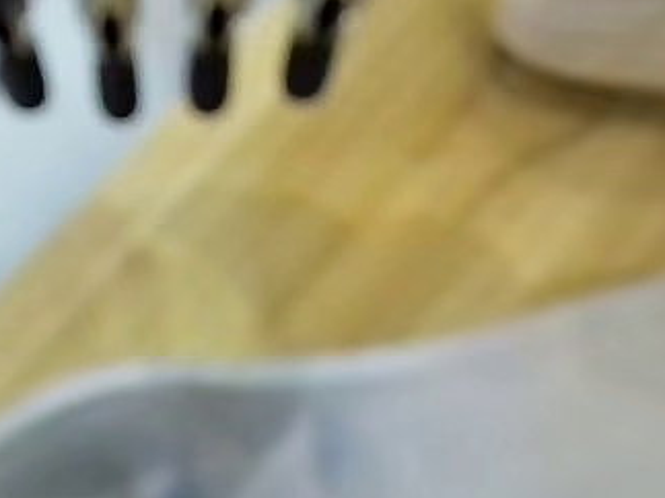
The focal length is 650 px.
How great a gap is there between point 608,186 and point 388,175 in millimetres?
70

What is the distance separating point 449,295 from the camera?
0.725 ft

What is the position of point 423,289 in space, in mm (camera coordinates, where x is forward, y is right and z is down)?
(221, 27, 13)

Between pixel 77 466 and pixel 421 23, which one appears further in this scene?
pixel 421 23

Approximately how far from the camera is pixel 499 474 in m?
0.193

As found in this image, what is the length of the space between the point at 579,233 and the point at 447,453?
8.7 cm

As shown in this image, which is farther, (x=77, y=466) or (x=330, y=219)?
(x=330, y=219)

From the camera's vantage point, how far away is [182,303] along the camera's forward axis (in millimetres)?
206

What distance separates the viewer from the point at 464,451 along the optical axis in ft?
0.633

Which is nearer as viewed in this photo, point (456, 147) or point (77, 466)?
point (77, 466)

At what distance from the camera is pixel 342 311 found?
21.4 cm

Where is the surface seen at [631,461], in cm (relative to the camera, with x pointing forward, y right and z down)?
(19.9, 7.6, 5.6)

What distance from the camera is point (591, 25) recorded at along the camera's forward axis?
240mm

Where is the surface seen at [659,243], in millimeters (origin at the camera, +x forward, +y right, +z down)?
(236, 100, -2)

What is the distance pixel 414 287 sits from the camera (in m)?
0.220

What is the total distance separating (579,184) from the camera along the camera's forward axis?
23.9cm

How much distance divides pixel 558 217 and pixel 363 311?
72 mm

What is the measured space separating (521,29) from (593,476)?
0.147 m

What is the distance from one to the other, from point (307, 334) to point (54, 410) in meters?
0.084

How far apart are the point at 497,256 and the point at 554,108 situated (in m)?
0.060

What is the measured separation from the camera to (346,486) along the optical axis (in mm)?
185
